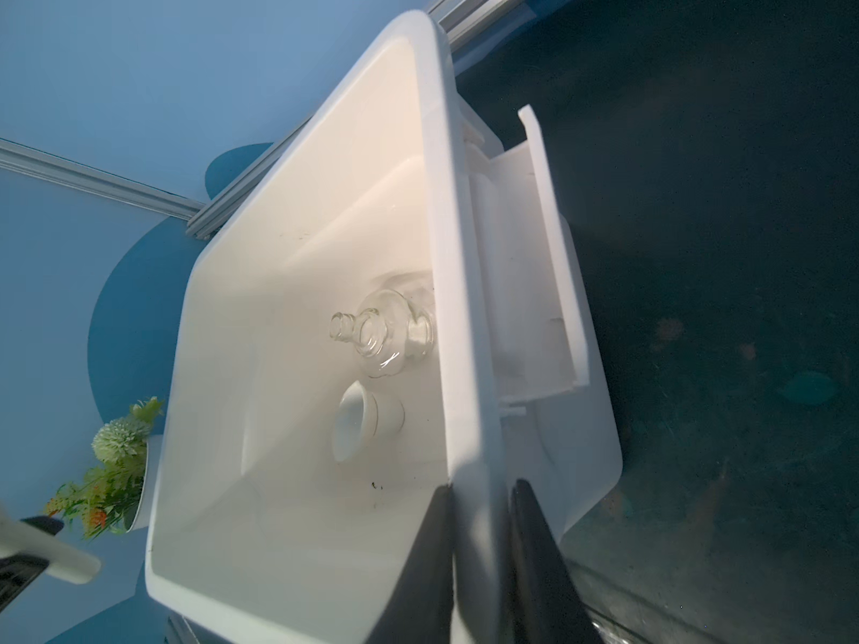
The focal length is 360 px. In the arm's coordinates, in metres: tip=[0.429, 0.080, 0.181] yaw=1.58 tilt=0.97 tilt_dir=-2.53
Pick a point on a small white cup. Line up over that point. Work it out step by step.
Small white cup: at (370, 414)
Going straight down, the gripper lands at: (552, 475)
Offset right in the picture ≈ -0.224 m
Offset up in the picture ≈ 0.016 m
Picture right, in the arm's axes = (cos(yaw), sin(yaw)) = (cos(1.58), sin(1.58)) = (-0.009, 1.000)
Picture up, in the arm's axes = (-sin(yaw), cos(yaw)) = (-1.000, -0.009)
Move = offset right × picture right + offset up × picture up = -0.224 × (-0.009, 1.000) + 0.016 × (-1.000, -0.009) = (-0.014, -0.224) m
Goal = tip + move = (0.429, 0.080) + (-0.014, -0.224) = (0.415, -0.144) m
Length of the move = √((-0.014)² + (-0.224)²) = 0.224 m
Lined up to begin with (within 0.02 m)? 0.224 ≥ 0.02, so no
